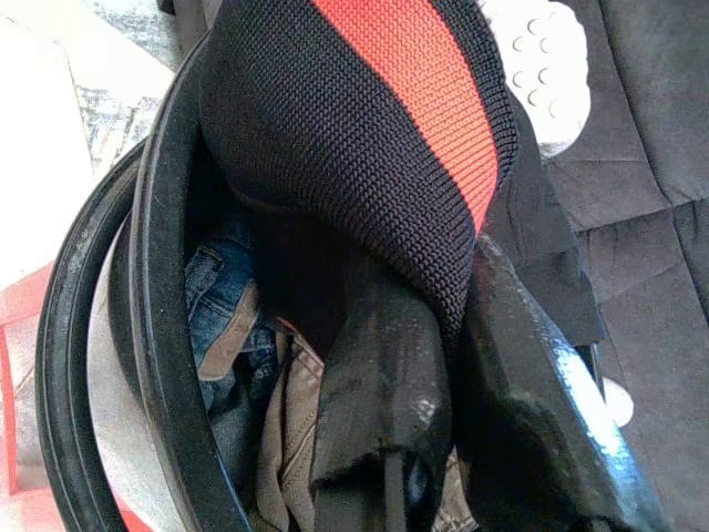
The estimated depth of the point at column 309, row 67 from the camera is 2.9 inches.
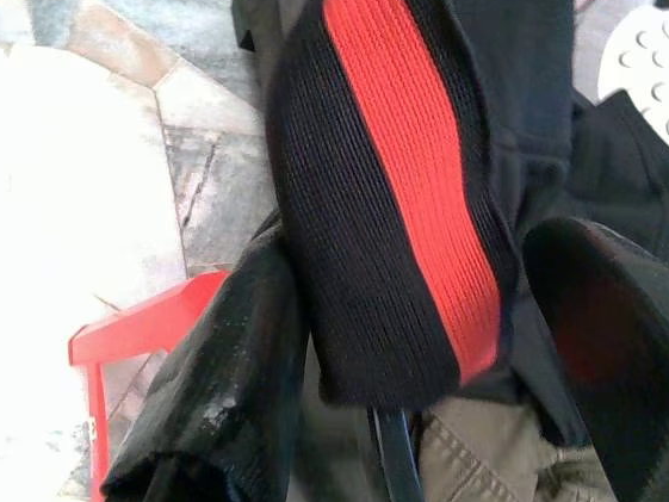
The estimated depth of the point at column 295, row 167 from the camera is 3.1 inches.
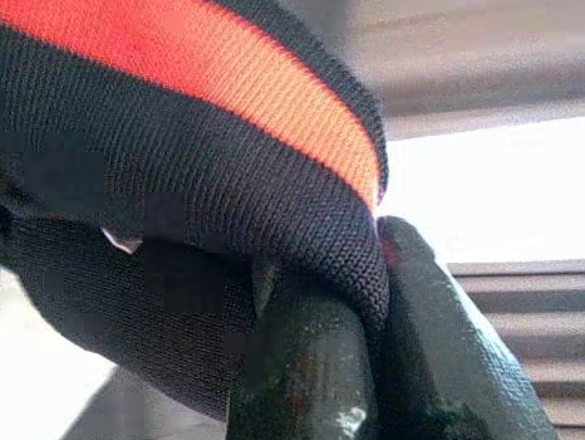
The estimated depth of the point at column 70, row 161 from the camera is 2.9 inches.
